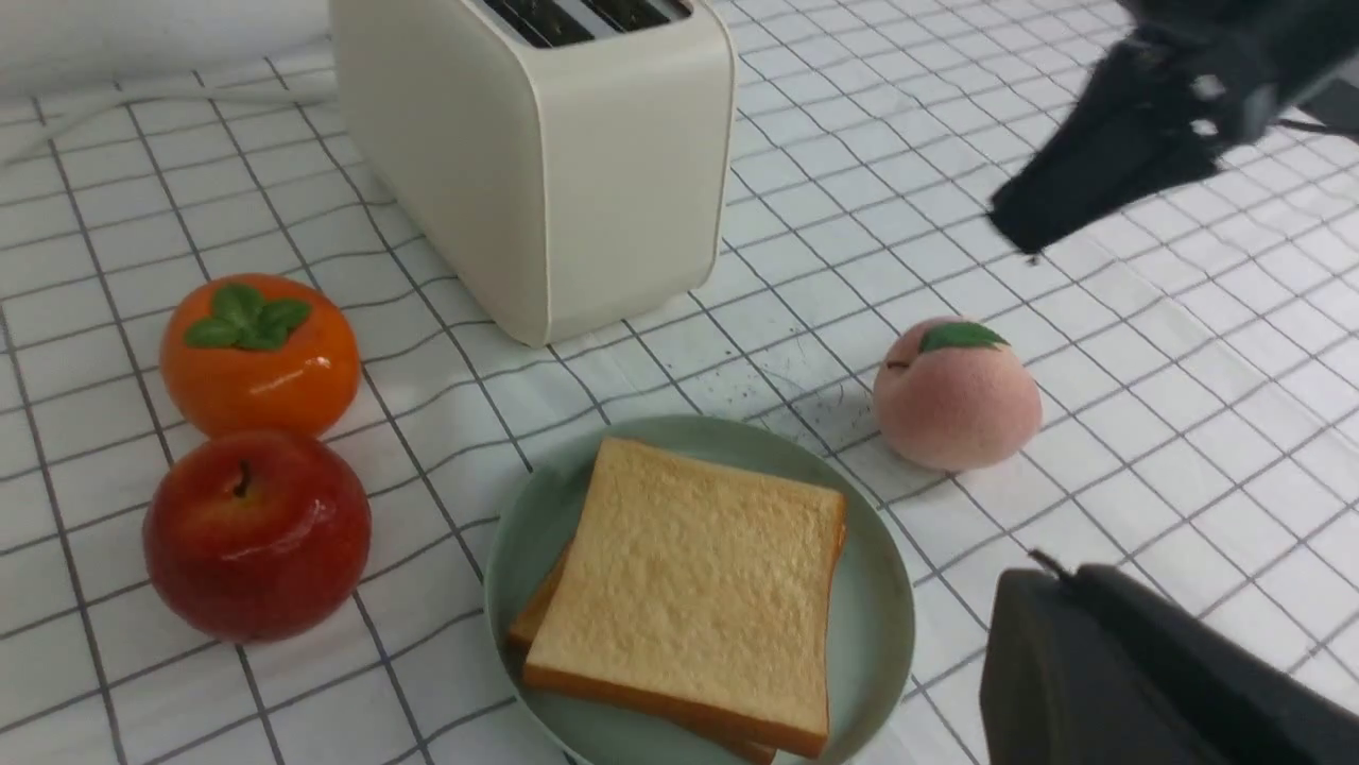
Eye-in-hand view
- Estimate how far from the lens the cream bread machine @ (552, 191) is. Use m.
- 0.413 m or so.
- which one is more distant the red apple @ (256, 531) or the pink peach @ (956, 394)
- The pink peach is the more distant one.
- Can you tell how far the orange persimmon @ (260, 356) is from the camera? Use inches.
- About 16.0 in from the camera.
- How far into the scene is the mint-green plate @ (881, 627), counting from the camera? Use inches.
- 16.3 in.
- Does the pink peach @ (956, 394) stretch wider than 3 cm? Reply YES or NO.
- YES.
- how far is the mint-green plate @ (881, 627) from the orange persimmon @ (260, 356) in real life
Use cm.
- Somewhere around 28.8 cm.
